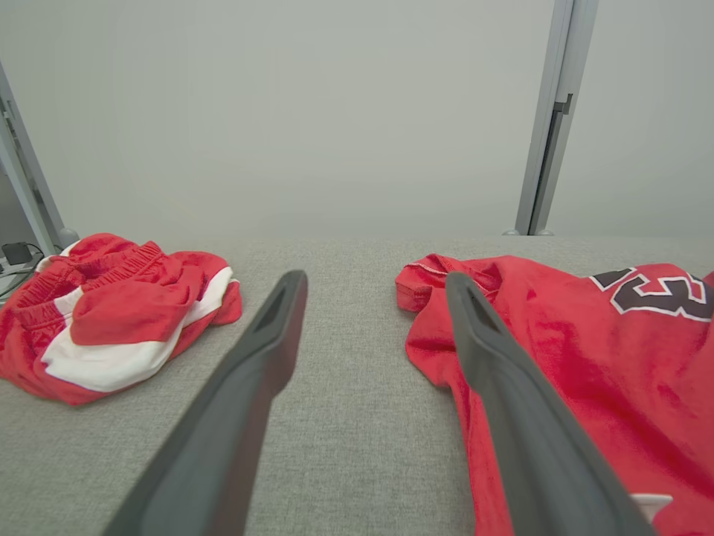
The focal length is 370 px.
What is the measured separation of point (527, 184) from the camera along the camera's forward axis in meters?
0.68

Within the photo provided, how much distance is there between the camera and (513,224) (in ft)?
2.35

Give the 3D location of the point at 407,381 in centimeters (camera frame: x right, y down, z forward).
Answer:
(3.3, 7.5, 24.0)

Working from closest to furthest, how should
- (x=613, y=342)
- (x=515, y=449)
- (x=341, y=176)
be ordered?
(x=515, y=449) → (x=613, y=342) → (x=341, y=176)

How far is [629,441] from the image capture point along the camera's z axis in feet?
0.60

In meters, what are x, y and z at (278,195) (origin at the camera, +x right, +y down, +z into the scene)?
(-0.154, -0.144, 0.738)

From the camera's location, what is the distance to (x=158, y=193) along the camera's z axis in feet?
2.50

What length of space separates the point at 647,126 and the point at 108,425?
2.763ft

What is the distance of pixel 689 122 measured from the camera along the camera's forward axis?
1.910 feet

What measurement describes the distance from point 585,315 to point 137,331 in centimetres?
30.4

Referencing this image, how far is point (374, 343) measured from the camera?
273mm

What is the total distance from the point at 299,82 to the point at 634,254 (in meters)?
0.57

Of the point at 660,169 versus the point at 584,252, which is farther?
the point at 660,169

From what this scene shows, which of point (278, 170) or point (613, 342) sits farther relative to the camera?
point (278, 170)

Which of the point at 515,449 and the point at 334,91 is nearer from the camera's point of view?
the point at 515,449

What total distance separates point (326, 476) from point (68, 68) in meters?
0.82

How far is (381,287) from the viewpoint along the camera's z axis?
33.8 cm

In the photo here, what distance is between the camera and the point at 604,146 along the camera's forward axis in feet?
2.04

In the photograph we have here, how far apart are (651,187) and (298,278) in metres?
0.82

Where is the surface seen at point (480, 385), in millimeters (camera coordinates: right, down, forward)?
(28, 26, 80)

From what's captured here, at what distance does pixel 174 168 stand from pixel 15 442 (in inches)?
23.80

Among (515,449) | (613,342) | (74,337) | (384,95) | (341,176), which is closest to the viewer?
(515,449)

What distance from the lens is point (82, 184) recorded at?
2.528 feet
